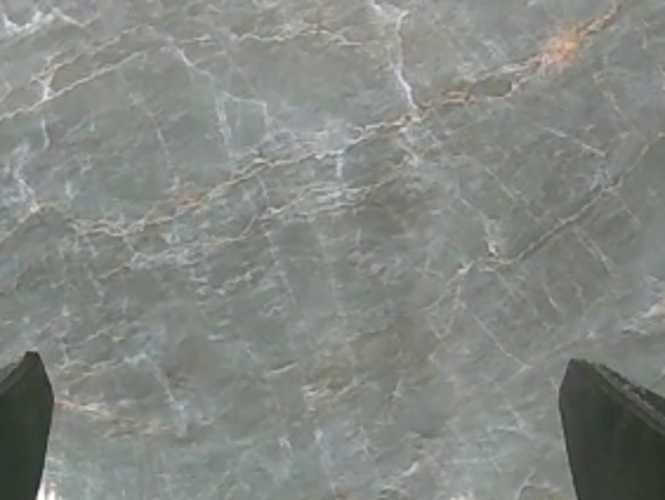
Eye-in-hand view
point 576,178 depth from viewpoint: 13.4 in
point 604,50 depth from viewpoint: 13.8 in
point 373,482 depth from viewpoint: 12.5 in
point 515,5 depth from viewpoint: 13.9 in
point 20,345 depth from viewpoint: 12.9 in
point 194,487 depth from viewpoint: 12.5 in
